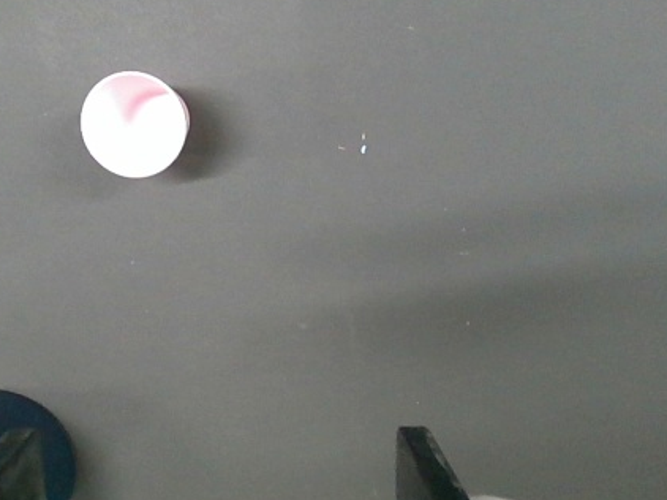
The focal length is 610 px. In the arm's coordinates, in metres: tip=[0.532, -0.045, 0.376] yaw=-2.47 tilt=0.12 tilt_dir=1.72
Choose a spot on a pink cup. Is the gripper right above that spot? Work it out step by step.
Pink cup: at (136, 119)
Going straight down, the gripper lands at: (274, 222)
Offset right in the image ≈ -0.115 m
Offset up in the image ≈ 0.091 m
Image right, in the arm's axes = (cos(yaw), sin(yaw)) = (cos(-2.47), sin(-2.47)) = (-0.783, -0.622)
Image up, in the arm's axes = (-sin(yaw), cos(yaw)) = (0.622, -0.783)
Move = offset right * image right + offset up * image up = -0.115 * (-0.783, -0.622) + 0.091 * (0.622, -0.783) = (0.147, 0.000) m
Target = tip + move = (0.532, -0.045) + (0.147, 0.000) = (0.679, -0.045) m
Distance to move = sqrt(0.147^2 + 0.000^2) = 0.147 m
Lined up (within 0.02 m)? 0.147 >= 0.02, so no
